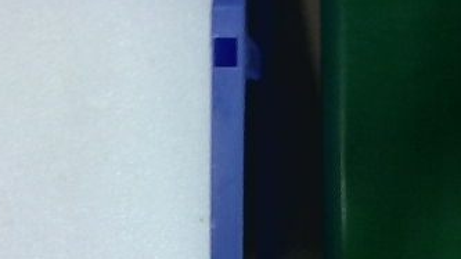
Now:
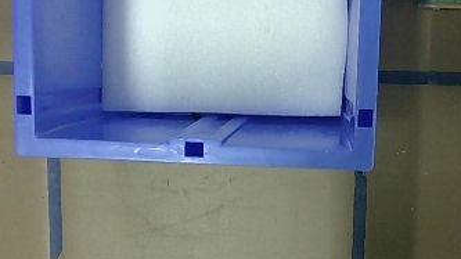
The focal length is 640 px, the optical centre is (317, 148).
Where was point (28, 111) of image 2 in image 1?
out of view
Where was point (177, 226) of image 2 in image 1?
out of view
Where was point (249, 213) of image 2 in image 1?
out of view
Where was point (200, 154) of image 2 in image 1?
out of view
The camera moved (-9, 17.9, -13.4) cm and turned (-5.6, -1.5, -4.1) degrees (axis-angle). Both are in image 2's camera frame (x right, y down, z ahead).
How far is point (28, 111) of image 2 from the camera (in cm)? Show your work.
Match in image 1: out of view, so can't triangulate
Depth ≈ 37.2 cm
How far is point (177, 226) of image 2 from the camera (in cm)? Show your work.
Match in image 1: out of view, so can't triangulate
Depth ≈ 50.3 cm
